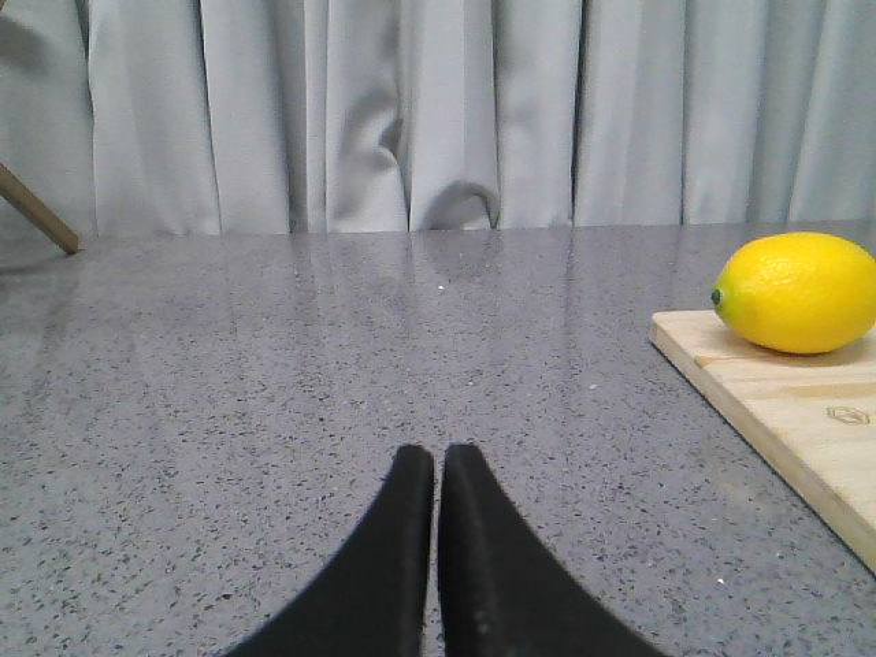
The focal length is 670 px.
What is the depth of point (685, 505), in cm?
27.4
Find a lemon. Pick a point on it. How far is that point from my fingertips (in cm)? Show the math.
Where the fingertips would meet: at (436, 492), depth ≈ 11.6 cm
Lemon: at (795, 293), depth ≈ 33.6 cm
Ahead = object depth − fingertip depth = 33.6 − 11.6 = 22.0 cm
Right of the fingertips ≈ 17.7 cm
Down from the fingertips ≈ -3.7 cm
Distance = √(ahead² + right² + down²) = √(22.0² + 17.7² + (-3.7)²) = 28.5 cm
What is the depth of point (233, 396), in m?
0.371
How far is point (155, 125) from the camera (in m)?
0.680
